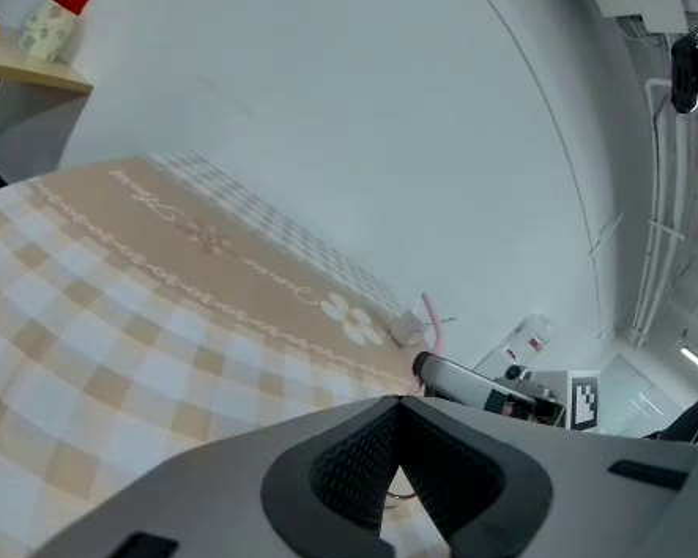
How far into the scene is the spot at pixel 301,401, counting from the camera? 26.1 cm
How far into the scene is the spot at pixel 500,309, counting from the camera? 137.2 cm
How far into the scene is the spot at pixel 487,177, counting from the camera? 93.4 cm
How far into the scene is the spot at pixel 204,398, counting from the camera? 18.9 cm
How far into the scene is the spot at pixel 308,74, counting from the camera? 66.1 cm
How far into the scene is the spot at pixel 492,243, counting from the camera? 111.0 cm
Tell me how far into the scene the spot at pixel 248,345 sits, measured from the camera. 27.7 cm
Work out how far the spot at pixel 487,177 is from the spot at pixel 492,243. 36.3 cm
